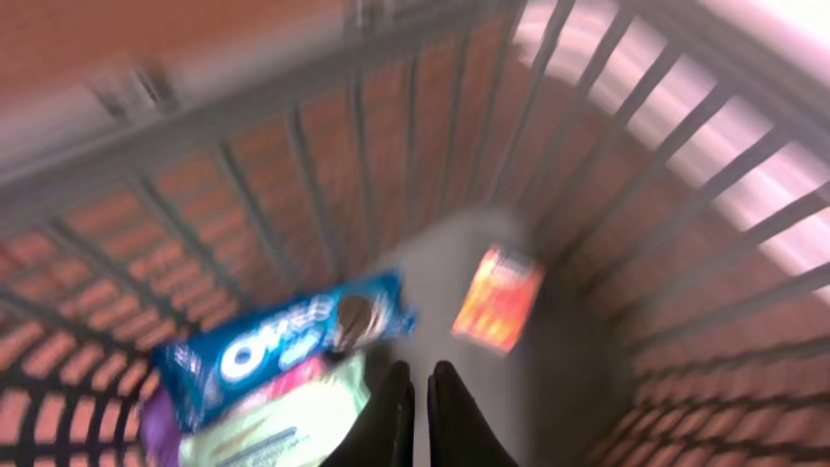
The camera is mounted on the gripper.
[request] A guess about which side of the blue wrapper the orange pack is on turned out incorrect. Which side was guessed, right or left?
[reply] Left.
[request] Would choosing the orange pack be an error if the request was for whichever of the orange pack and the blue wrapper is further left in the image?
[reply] Yes.
